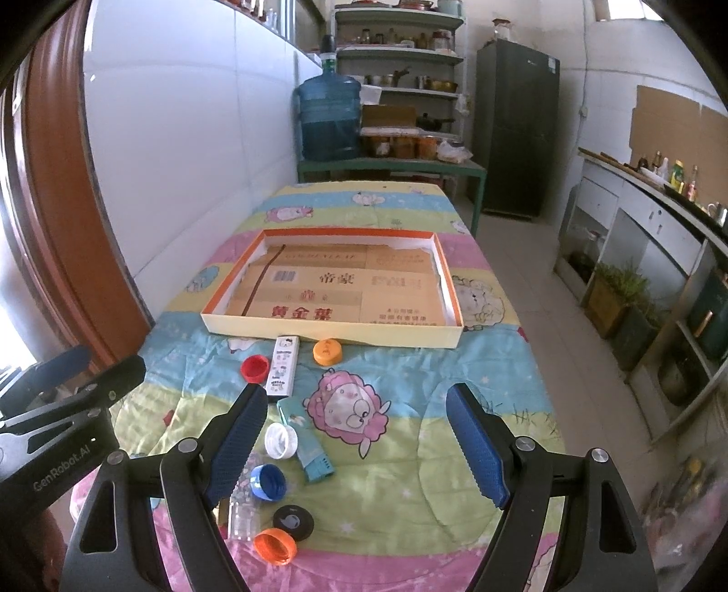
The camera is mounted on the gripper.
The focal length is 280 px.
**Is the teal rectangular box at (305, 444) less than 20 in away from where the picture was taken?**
Yes

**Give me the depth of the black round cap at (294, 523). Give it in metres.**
About 0.157 m

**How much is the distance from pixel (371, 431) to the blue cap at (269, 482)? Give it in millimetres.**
About 97 mm

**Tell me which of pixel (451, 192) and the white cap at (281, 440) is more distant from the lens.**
Pixel (451, 192)

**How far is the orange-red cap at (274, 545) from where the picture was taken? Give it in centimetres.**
About 14.1 cm

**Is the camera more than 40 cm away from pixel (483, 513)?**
No

